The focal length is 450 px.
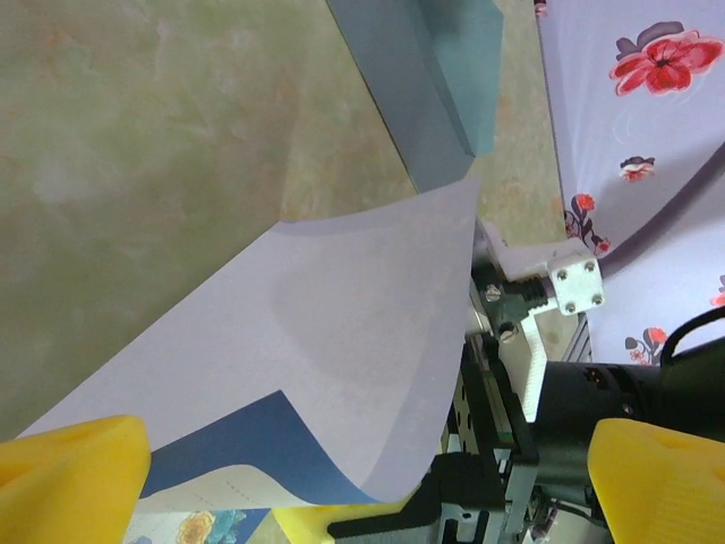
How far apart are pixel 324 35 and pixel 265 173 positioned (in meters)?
0.106

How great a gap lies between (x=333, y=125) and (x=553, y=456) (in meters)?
0.219

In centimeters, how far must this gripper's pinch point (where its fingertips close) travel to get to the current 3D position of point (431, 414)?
4.6

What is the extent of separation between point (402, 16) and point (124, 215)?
0.272 metres

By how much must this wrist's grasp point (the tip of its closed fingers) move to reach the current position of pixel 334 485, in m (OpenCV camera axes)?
(-0.008, 0.022, 0.013)

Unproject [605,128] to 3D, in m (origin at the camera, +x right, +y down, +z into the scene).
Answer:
(0.352, -0.207, 0.639)

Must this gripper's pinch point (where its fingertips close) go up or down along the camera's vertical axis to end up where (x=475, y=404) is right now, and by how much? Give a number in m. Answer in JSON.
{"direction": "down", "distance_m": 0.024}

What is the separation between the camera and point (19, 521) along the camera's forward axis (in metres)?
0.062

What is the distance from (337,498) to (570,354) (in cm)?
66.3

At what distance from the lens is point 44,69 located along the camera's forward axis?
0.163 m

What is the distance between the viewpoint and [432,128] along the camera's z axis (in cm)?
37.7

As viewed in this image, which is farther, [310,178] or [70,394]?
[310,178]

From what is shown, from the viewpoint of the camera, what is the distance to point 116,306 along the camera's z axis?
7.12 inches

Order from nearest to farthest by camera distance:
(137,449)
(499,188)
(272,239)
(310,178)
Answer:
(137,449), (272,239), (310,178), (499,188)

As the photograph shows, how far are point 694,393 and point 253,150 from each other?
0.221 m

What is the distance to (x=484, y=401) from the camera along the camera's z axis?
18.1cm

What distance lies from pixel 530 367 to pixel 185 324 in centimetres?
14.8

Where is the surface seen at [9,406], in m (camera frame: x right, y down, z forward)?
(-0.123, 0.047, 0.153)

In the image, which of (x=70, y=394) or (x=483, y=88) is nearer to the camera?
(x=70, y=394)

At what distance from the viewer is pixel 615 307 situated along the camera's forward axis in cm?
72.8

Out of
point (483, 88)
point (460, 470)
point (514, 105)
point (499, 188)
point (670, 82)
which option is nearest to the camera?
point (460, 470)

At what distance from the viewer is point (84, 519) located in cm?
7.5

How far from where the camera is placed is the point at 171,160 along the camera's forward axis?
0.200 meters

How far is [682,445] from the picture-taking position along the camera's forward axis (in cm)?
7.6

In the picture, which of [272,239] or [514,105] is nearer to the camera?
[272,239]

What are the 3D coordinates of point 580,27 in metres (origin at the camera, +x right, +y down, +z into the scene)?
(0.301, -0.337, 0.609)

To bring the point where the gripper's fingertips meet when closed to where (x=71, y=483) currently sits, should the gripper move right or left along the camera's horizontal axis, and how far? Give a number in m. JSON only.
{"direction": "left", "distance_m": 0.048}
